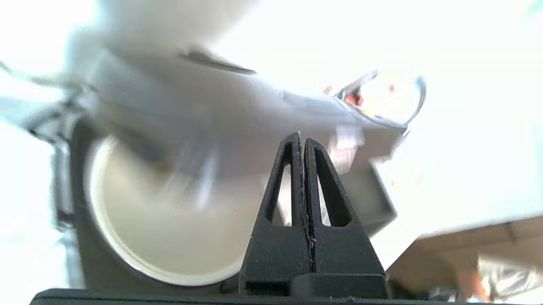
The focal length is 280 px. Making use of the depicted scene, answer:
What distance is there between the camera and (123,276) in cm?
26.6

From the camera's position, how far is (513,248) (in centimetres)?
98.4

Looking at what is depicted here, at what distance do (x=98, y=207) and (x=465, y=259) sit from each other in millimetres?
1243

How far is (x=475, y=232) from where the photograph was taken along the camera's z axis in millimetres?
1069

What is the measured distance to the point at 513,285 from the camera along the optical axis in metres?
0.889

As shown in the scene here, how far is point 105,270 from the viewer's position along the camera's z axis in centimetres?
25.9

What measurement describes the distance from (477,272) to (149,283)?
1.128 m

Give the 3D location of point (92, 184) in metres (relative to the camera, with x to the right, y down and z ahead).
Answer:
(-0.182, 0.027, 0.275)

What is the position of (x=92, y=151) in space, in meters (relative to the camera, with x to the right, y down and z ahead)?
(-0.195, -0.007, 0.294)

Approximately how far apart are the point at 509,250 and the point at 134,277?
1248mm

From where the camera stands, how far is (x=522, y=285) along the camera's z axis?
0.877 metres

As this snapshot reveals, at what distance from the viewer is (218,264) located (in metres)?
0.338

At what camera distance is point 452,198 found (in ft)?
2.798

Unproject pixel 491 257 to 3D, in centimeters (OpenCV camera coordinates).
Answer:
(81.5, 37.2, 101.1)

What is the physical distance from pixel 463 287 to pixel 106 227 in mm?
1163

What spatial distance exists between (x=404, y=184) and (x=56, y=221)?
0.913 m

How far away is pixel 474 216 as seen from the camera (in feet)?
2.719
